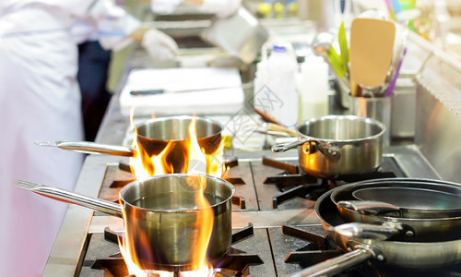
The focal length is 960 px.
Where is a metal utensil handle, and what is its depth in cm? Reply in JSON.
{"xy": [71, 198], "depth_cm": 182.1}
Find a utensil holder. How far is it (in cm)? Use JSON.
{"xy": [373, 111], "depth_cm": 242.3}
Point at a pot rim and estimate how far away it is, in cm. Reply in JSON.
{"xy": [174, 176], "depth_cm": 184.3}
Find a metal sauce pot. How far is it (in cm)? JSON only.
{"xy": [161, 216], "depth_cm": 167.1}
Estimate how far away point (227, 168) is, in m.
2.29
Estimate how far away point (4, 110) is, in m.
3.17
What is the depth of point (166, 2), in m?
3.43
